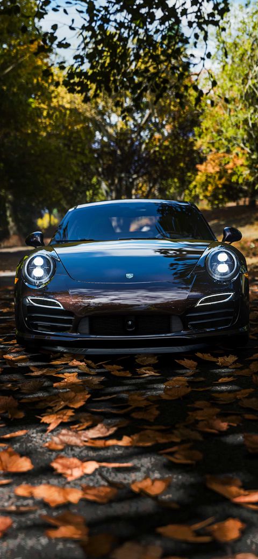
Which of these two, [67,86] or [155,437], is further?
[67,86]

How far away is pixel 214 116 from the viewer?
22.1 metres

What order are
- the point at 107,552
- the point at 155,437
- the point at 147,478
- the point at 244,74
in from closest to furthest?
the point at 107,552 → the point at 147,478 → the point at 155,437 → the point at 244,74

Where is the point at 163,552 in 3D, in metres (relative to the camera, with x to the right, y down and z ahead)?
(0.11, 0.85, 1.87)

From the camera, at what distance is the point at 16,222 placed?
39.1 metres

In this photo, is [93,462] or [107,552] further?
[93,462]

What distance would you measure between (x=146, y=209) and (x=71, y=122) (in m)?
23.8

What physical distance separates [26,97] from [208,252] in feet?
70.9

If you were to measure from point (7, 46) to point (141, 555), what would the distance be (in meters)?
20.3

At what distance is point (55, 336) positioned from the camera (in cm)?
449

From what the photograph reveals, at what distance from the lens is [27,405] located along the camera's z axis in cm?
358

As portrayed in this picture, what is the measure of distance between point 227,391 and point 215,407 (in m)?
0.40

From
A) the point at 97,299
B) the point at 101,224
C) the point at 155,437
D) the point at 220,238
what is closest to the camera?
the point at 155,437

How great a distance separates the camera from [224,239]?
5526mm

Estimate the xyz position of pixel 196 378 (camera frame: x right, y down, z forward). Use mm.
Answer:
(469, 686, 4112)

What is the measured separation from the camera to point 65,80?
8760mm

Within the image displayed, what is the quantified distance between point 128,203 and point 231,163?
735 inches

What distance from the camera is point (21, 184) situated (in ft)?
95.6

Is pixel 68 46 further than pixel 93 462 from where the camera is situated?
Yes

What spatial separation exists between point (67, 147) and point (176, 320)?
26.9 metres

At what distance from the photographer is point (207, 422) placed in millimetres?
3131

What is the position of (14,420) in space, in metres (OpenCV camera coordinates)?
(-0.63, 0.78, 3.29)

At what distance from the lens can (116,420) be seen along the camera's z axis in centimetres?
323
